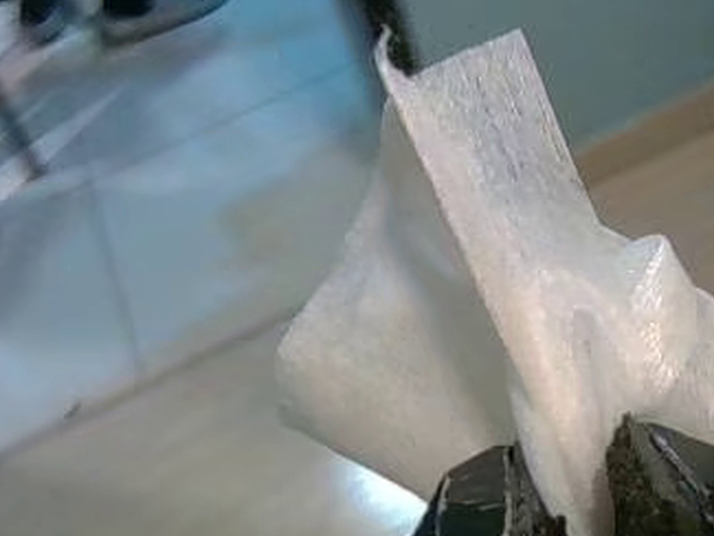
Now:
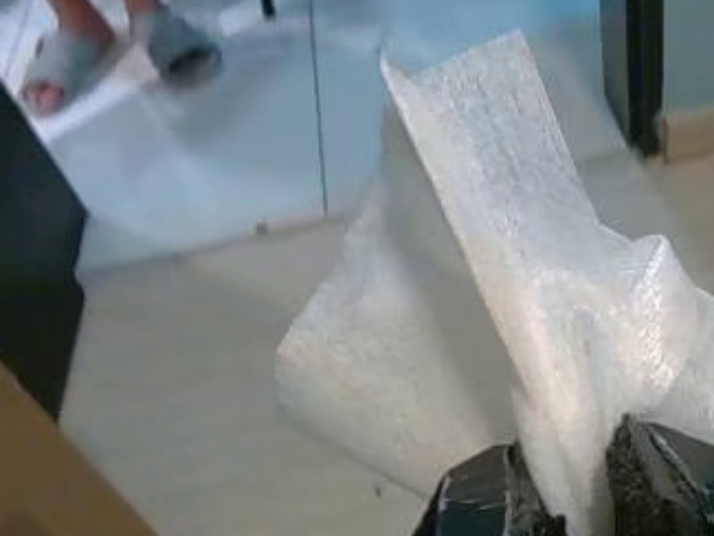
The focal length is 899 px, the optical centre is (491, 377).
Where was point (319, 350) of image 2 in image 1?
moved
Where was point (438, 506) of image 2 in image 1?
on the gripper
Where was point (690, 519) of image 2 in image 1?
on the gripper
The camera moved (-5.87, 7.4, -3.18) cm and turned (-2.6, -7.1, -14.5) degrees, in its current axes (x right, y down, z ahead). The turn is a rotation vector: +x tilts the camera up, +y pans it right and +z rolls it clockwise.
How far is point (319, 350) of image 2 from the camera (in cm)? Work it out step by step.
In image 1: it moved, so can't triangulate
Depth by eye ≈ 12.5 cm
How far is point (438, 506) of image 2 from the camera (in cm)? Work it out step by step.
In image 1: it moves with the camera, so can't triangulate
Depth by eye ≈ 7.8 cm
